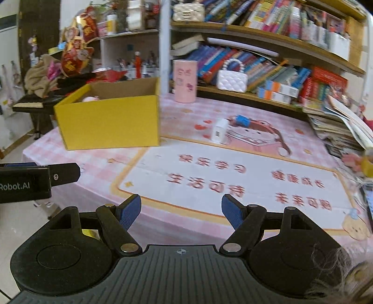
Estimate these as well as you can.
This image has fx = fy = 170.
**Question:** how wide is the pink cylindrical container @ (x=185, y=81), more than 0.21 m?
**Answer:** nope

